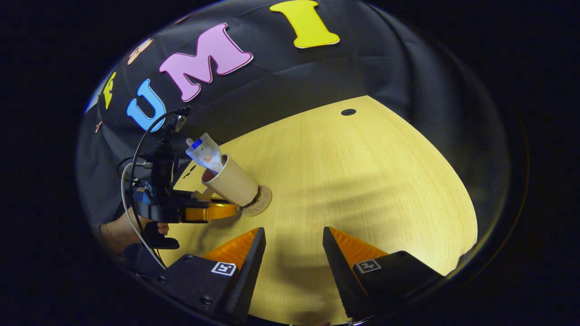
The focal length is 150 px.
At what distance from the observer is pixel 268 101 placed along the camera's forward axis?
0.54 m

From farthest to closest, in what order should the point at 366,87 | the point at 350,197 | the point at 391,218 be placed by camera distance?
the point at 366,87
the point at 350,197
the point at 391,218

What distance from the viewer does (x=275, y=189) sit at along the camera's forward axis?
336 mm

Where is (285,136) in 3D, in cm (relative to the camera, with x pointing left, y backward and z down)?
(1.9, -50.9, -12.6)

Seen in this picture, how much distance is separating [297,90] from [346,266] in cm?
59.9

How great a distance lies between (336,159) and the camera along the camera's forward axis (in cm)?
31.9

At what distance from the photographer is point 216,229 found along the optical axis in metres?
0.31

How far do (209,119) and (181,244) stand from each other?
602 mm

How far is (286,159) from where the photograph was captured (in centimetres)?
40.4

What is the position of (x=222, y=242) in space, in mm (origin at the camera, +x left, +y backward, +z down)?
(158, -272, 198)

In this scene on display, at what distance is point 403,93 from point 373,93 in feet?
0.51

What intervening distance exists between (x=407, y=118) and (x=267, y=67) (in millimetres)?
651

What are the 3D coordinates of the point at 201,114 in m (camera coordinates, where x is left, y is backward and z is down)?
(0.406, -0.538, -0.274)

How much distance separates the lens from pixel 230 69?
393mm

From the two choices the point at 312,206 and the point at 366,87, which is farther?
the point at 366,87

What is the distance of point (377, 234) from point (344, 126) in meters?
0.34

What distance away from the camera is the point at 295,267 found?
0.586 feet

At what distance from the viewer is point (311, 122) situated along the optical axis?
49.4 cm

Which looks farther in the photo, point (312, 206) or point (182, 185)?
point (182, 185)

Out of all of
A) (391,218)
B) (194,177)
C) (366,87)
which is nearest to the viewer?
(391,218)

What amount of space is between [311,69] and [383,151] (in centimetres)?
41.9

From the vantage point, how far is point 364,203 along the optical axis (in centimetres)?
21.4

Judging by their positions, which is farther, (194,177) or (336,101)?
(194,177)
